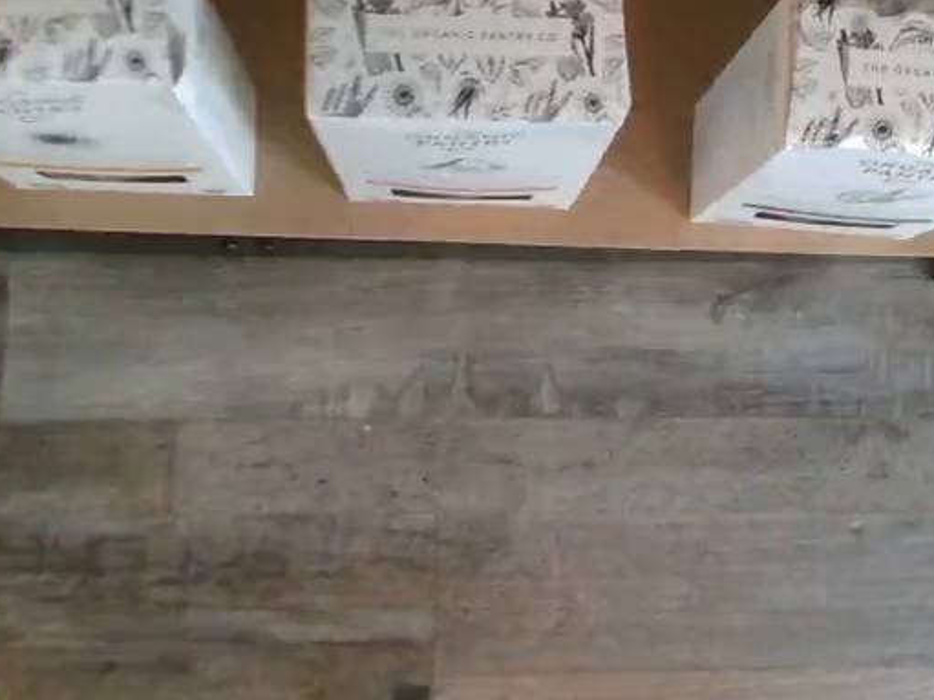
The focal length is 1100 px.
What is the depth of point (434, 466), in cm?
64.0
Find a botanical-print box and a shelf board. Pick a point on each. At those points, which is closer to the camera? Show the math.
Botanical-print box: at (470, 79), depth ≈ 41.2 cm
Shelf board: at (697, 0), depth ≈ 61.3 cm
Compare the depths: 41.2 < 61.3
Closer to the camera: botanical-print box
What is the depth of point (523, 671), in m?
0.627
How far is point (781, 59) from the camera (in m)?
0.424
